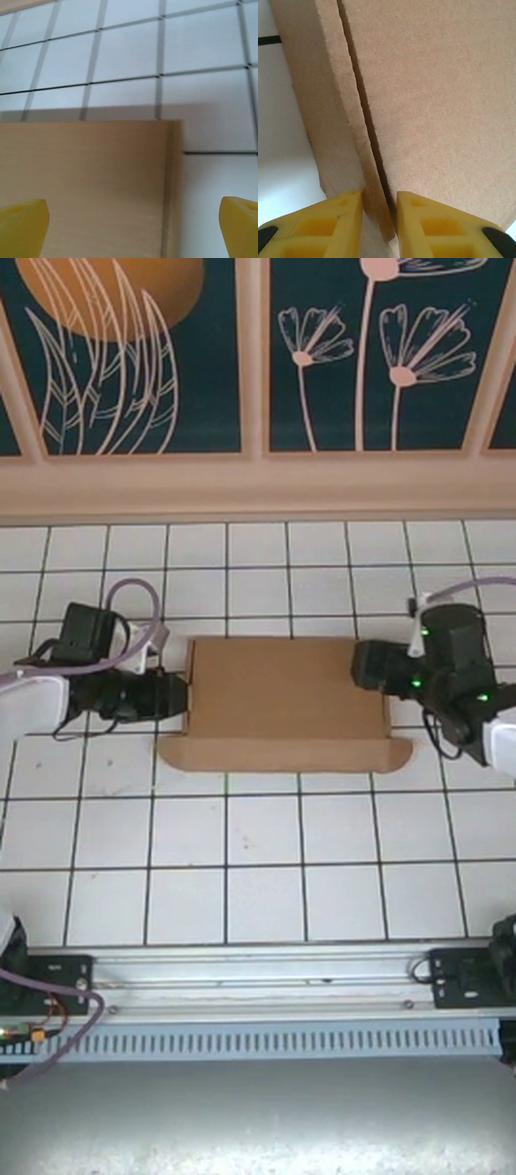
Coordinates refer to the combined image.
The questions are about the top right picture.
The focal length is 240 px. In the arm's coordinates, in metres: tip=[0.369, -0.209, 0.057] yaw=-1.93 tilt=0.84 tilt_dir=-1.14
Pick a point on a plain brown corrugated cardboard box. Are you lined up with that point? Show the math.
Plain brown corrugated cardboard box: pixel (454, 91)
Spot straight below the gripper: (379, 202)
Gap right in the image ≈ 0.053 m
Gap up in the image ≈ 0.051 m
Image right, in the arm's axes = (cos(yaw), sin(yaw)) = (cos(-1.93), sin(-1.93)) = (-0.352, -0.936)
Image up, in the arm's axes = (-sin(yaw), cos(yaw)) = (0.936, -0.352)
Move = gap right × image right + gap up × image up = 0.053 × (-0.352, -0.936) + 0.051 × (0.936, -0.352) = (0.029, -0.068) m
Goal = tip + move = (0.369, -0.209) + (0.029, -0.068) = (0.398, -0.277) m
Distance to move = √(0.029² + (-0.068)²) = 0.074 m
Lined up (within 0.02 m)? 0.074 ≥ 0.02, so no
